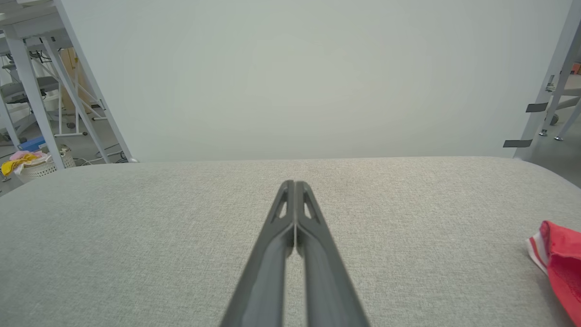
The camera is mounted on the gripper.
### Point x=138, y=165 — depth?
19.5 inches

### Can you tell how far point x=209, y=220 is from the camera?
11.7 inches

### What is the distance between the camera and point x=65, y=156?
46.8 inches

